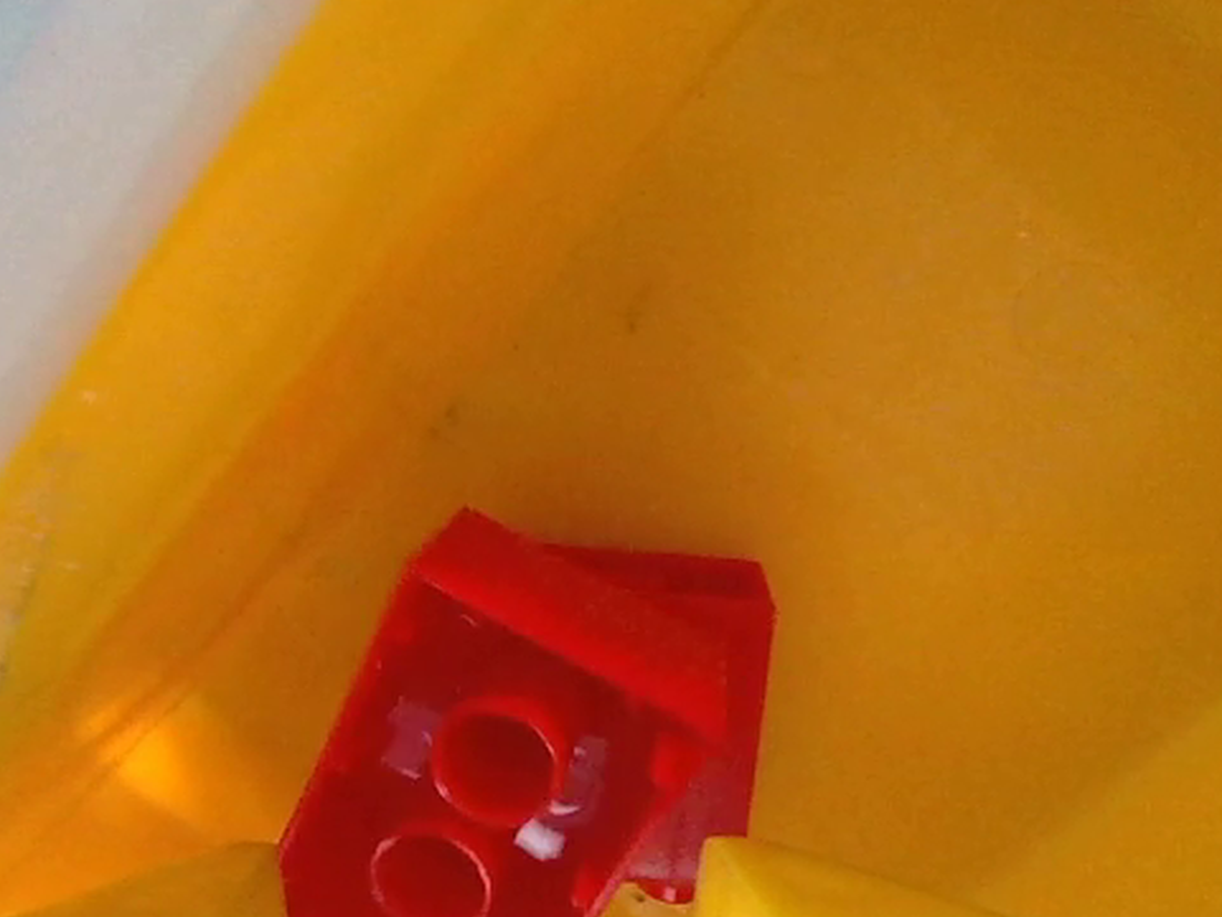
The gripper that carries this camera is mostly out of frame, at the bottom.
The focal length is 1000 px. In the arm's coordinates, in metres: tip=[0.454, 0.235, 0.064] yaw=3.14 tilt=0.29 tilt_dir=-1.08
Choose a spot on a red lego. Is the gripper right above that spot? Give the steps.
Red lego: pixel (537, 715)
Going straight down, the gripper lands at: (490, 879)
Error right in the image ≈ 0.005 m
Error up in the image ≈ 0.017 m
Image right, in the arm's axes = (cos(yaw), sin(yaw)) = (cos(3.14), sin(3.14)) = (-1.000, 0.002)
Image up, in the arm's axes = (-sin(yaw), cos(yaw)) = (-0.002, -1.000)
Move = error right · image right + error up · image up = 0.005 · (-1.000, 0.002) + 0.017 · (-0.002, -1.000) = (-0.005, -0.017) m
New position = tip + move = (0.454, 0.235) + (-0.005, -0.017) = (0.449, 0.218) m
Length of the move = √((-0.005)² + (-0.017)²) = 0.018 m
Lined up (within 0.02 m)? 0.018 < 0.02, so yes
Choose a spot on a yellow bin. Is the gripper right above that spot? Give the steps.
Yellow bin: pixel (842, 245)
Going straight down, the gripper lands at: (490, 879)
Error right in the image ≈ 0.037 m
Error up in the image ≈ 0.060 m
Image right, in the arm's axes = (cos(yaw), sin(yaw)) = (cos(3.14), sin(3.14)) = (-1.000, 0.002)
Image up, in the arm's axes = (-sin(yaw), cos(yaw)) = (-0.002, -1.000)
Move = error right · image right + error up · image up = 0.037 · (-1.000, 0.002) + 0.060 · (-0.002, -1.000) = (-0.037, -0.060) m
New position = tip + move = (0.454, 0.235) + (-0.037, -0.060) = (0.417, 0.175) m
Length of the move = √((-0.037)² + (-0.060)²) = 0.070 m
Lined up (within 0.02 m)? 0.070 ≥ 0.02, so no
